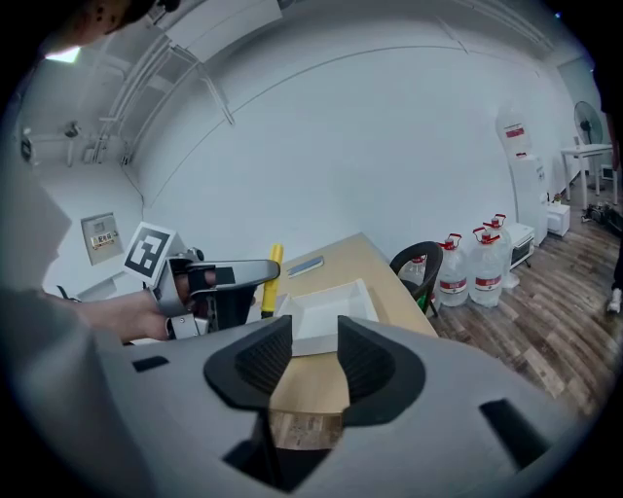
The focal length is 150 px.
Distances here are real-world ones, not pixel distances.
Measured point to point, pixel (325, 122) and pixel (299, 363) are 1318 mm apart.
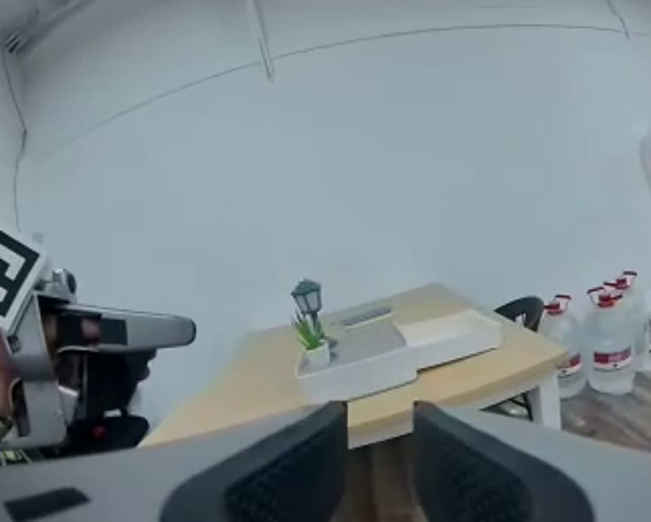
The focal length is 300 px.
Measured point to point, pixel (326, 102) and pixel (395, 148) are 444 mm apart.
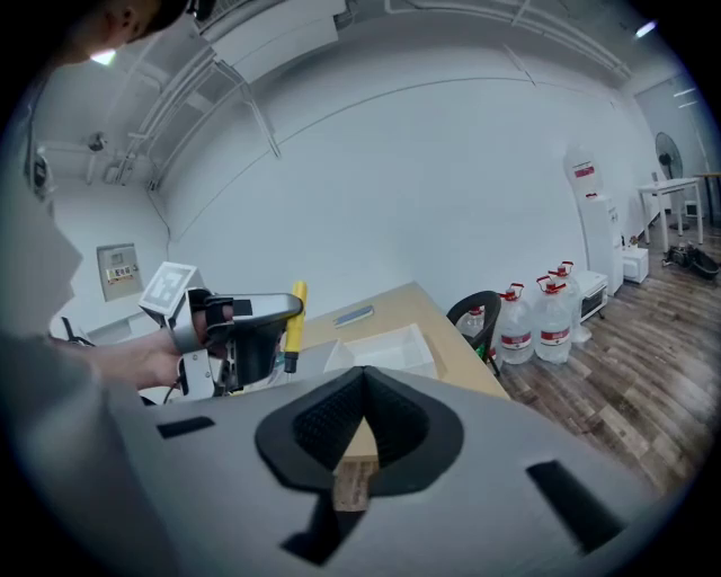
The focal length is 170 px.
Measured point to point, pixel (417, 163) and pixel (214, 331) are 1319 mm apart.
